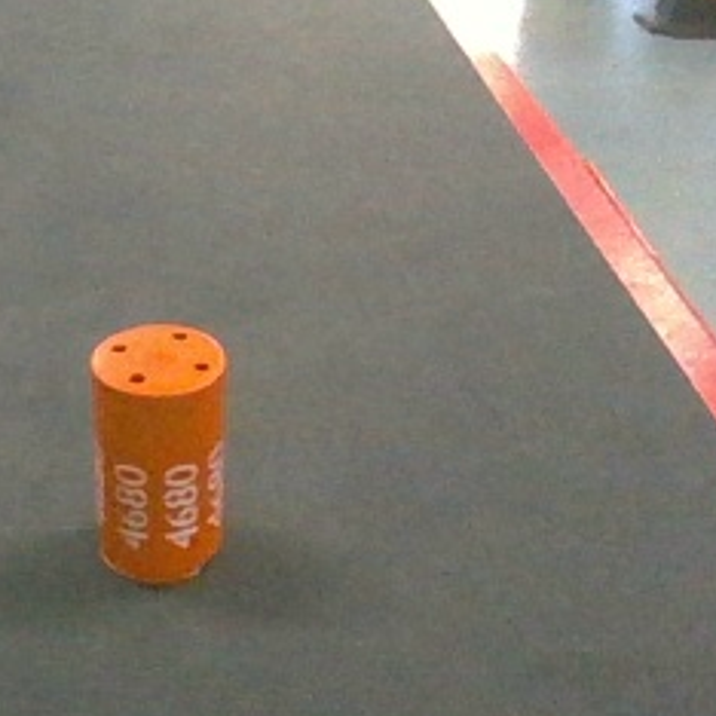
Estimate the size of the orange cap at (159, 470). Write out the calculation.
True size ≈ 8.9 cm
Endpoints: (159, 325), (159, 582)
Size in the image = 582 - 325 = 257 px
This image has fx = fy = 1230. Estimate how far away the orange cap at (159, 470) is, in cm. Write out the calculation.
Depth = focal length · true size / size in the image = 1230 · 8.9 / 257 = 42.6 cm
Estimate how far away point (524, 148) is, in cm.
81.6
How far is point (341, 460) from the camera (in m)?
0.494
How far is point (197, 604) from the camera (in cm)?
41.8
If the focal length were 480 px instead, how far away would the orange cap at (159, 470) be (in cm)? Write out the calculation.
Depth = focal length · true size / size in the image = 480 · 8.9 / 257 = 16.6 cm
